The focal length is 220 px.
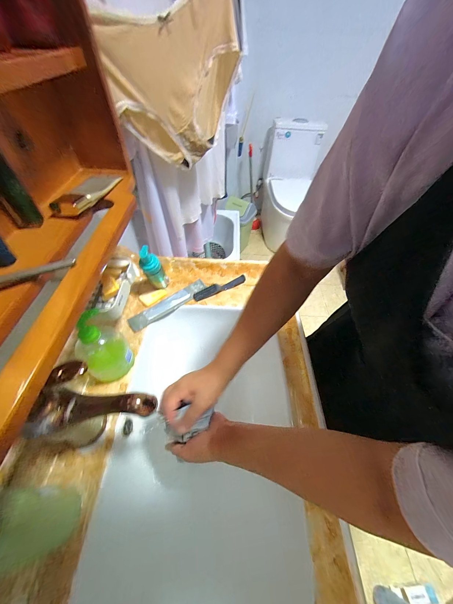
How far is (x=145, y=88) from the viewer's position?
1.400ft

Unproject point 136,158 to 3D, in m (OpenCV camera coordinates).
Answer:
(-0.224, -0.356, 0.541)

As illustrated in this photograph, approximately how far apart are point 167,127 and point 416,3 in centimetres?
46.8

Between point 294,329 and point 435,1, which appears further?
point 294,329

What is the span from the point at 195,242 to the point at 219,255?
0.506 metres

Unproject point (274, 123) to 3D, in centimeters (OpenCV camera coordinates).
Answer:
(35.7, -131.9, 161.1)

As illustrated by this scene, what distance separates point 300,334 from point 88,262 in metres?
0.388

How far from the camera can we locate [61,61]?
26.7 cm

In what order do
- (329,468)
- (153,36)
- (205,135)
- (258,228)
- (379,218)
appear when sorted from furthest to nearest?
(258,228)
(205,135)
(153,36)
(329,468)
(379,218)

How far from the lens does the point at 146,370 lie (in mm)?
533

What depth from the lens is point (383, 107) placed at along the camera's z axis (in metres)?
0.162

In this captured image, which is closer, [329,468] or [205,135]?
[329,468]

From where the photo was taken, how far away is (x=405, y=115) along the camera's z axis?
0.153 metres

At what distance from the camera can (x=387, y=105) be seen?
16.0 centimetres

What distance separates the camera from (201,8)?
1.257ft

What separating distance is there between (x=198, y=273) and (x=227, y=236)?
1.027 meters

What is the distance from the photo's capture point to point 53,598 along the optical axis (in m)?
0.273

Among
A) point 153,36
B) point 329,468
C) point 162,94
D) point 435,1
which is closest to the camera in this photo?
point 435,1

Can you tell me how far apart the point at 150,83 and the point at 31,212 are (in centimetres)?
36.0

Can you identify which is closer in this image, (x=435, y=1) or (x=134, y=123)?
(x=435, y=1)

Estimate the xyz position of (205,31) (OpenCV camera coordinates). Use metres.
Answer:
(-0.041, -0.537, 0.431)

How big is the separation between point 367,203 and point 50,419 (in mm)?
428

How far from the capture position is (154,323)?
548mm
